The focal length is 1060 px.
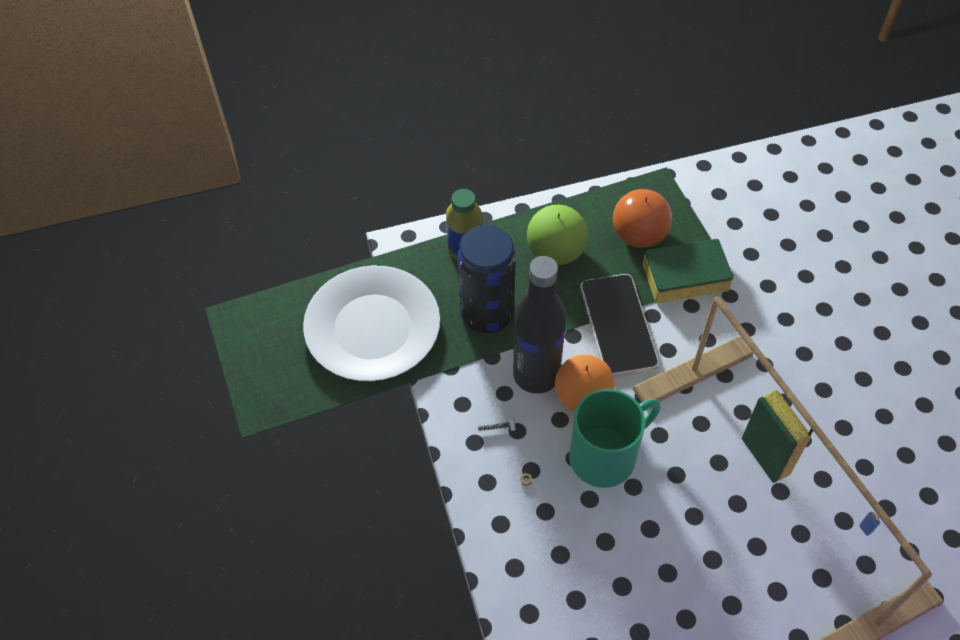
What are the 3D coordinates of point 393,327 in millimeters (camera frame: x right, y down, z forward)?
(-112, 10, 1372)

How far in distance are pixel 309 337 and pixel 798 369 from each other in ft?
2.043

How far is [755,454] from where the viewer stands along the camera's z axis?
1.212m

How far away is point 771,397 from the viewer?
45.18 inches

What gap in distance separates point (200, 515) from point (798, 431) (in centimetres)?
136.3

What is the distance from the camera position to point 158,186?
250.5cm

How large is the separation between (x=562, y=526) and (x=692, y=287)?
0.366 meters

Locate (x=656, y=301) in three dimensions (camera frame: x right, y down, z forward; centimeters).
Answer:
(23.2, -2.4, 138.9)

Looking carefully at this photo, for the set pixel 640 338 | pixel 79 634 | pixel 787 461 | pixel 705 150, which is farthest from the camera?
pixel 705 150

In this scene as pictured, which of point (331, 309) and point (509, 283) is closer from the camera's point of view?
point (509, 283)

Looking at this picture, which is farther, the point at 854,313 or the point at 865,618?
the point at 854,313

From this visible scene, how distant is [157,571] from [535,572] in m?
1.115

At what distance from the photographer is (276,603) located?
2016 millimetres

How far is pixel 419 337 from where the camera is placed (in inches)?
53.38

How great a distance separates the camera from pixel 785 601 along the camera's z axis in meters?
1.179

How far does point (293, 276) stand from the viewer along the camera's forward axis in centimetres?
242.5

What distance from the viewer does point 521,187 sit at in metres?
2.559
